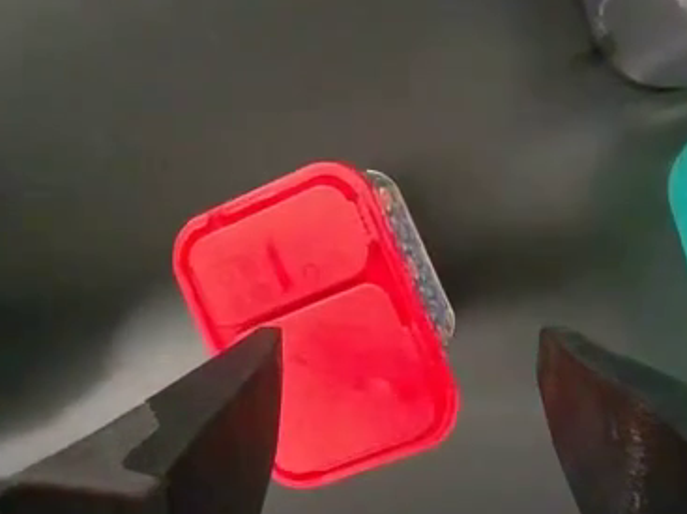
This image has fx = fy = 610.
Relative to the camera, point (433,479) sits at a depth of eight inches.
The depth of point (300,107) is eight inches.
Out of point (330,305) and point (304,32), the one further from the camera is point (304,32).
